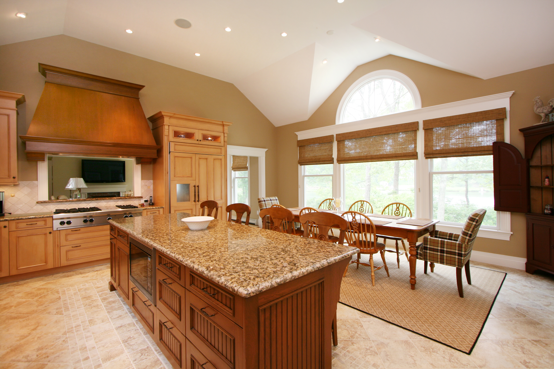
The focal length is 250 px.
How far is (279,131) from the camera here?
698 centimetres

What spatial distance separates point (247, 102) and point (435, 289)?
5499 millimetres

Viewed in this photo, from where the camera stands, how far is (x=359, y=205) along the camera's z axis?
523cm

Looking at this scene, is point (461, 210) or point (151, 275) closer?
point (151, 275)

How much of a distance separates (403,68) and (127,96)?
5.00 m

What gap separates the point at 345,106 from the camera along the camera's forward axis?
554cm

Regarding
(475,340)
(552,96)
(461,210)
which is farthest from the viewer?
(461,210)

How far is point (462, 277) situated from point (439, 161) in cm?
194

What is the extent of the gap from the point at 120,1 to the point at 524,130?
5.68 m

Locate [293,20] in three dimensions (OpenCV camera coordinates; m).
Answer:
(0.26, -2.50, 3.74)

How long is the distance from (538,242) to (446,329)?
2247 mm

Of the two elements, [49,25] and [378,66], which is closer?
[49,25]

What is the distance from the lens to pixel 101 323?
90.6 inches

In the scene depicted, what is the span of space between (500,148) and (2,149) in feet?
22.6

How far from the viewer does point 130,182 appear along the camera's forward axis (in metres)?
4.59

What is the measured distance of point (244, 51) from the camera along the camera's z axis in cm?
461

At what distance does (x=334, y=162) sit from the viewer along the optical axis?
5707 millimetres

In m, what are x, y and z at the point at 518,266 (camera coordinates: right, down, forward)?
(3.50, 1.18, 3.55)

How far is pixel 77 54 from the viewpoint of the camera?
4035mm

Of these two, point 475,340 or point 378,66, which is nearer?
point 475,340

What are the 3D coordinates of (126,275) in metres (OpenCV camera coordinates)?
(-1.40, 0.85, 2.29)

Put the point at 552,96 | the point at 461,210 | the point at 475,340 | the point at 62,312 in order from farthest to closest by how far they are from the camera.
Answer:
the point at 461,210 → the point at 552,96 → the point at 62,312 → the point at 475,340

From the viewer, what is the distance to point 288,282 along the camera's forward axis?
1.09 metres
